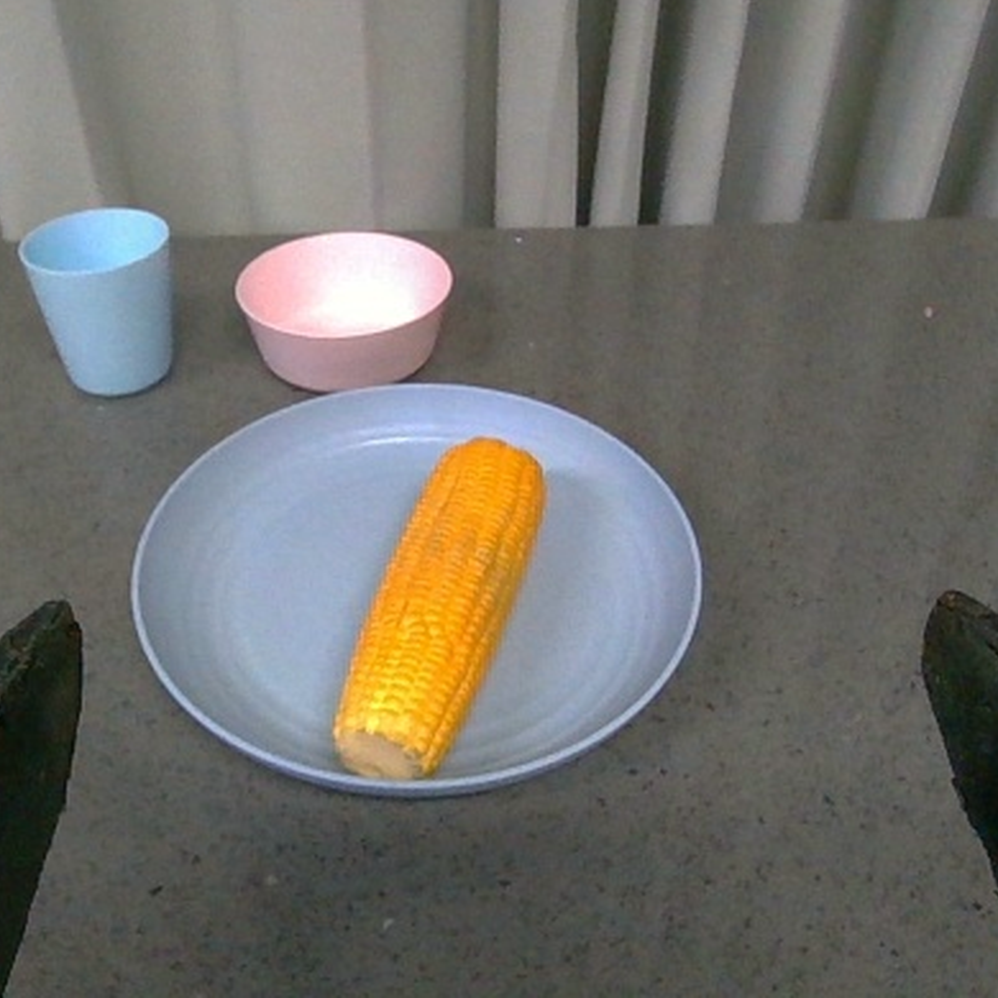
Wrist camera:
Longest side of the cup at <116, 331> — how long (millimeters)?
Around 101 millimetres
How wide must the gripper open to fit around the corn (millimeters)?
Around 46 millimetres
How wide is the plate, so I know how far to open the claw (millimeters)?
Around 214 millimetres
